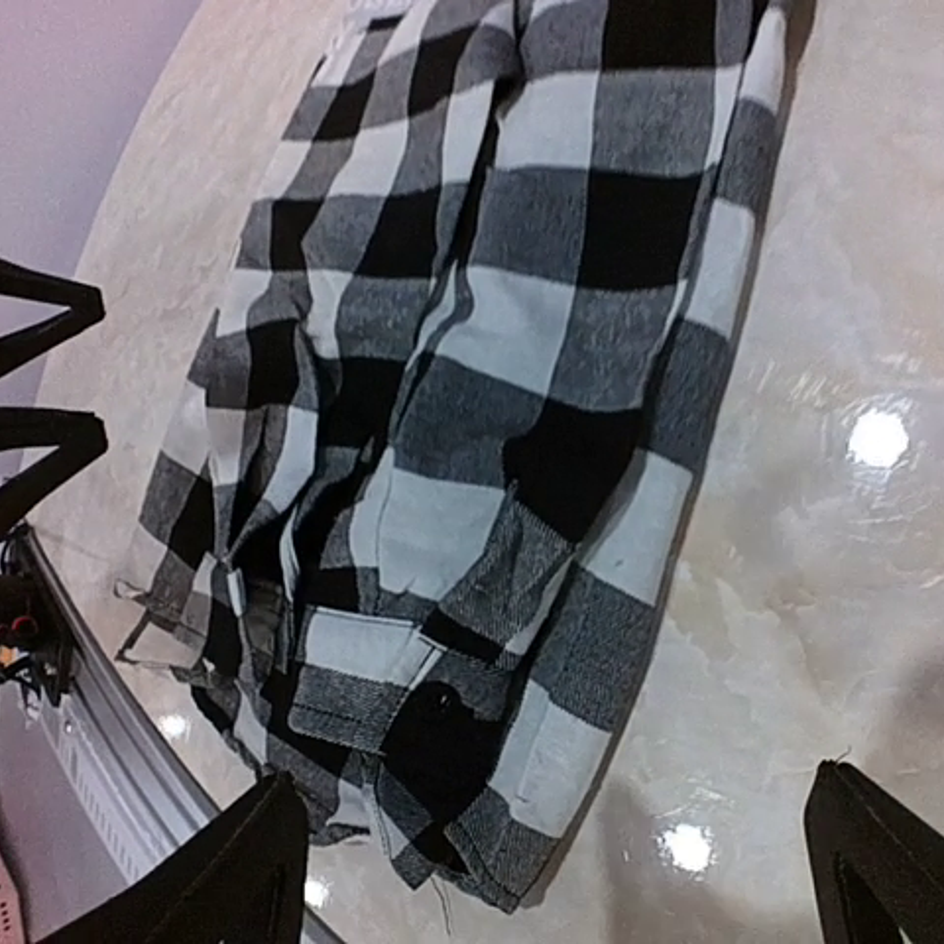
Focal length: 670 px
How far off are the gripper fingertips from the cloth at column 431, row 463 in cm? Just the number.
12

